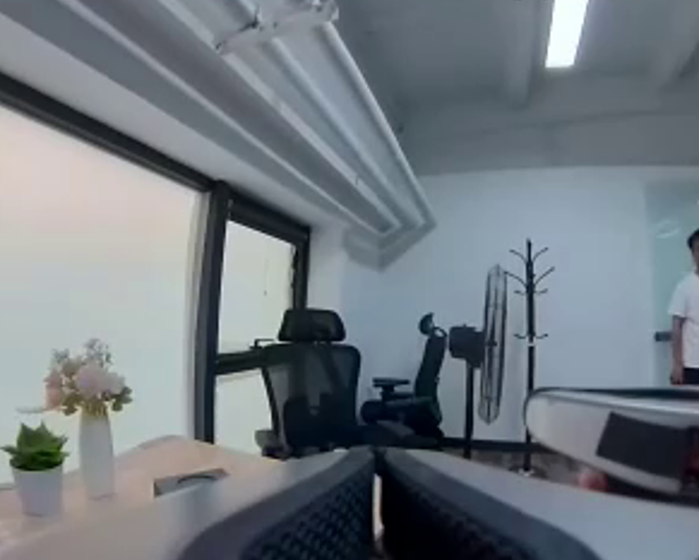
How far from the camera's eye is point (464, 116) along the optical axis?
3.310m

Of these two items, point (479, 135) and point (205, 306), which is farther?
point (479, 135)

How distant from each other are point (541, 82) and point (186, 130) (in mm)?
3409

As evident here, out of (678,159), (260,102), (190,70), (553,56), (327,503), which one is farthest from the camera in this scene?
(678,159)

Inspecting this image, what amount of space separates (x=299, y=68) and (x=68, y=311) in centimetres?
121.4

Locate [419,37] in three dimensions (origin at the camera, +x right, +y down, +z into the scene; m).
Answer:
(0.544, -1.978, 2.574)

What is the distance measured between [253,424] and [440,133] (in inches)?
120.23

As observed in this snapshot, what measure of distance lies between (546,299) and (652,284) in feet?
3.128

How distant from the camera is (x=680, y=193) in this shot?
2.471 meters

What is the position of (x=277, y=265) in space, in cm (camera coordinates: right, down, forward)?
(-46.9, -9.3, 234.0)

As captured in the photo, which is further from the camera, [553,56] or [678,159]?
[678,159]

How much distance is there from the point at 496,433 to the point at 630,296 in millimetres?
1643

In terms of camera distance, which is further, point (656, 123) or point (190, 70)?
point (656, 123)

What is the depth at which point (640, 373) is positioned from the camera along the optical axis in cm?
245.6

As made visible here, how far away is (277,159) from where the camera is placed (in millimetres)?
1775

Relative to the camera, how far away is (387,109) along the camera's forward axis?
323.2 cm

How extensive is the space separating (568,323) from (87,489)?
10.464 ft

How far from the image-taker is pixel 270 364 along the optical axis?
1728 mm

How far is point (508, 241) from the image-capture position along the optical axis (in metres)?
3.012

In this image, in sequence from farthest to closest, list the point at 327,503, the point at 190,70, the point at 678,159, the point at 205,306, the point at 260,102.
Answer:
the point at 678,159, the point at 205,306, the point at 260,102, the point at 190,70, the point at 327,503

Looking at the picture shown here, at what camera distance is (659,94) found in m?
2.580

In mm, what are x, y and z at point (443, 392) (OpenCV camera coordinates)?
(811, 995, 3034)

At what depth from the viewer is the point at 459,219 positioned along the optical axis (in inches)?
125.79
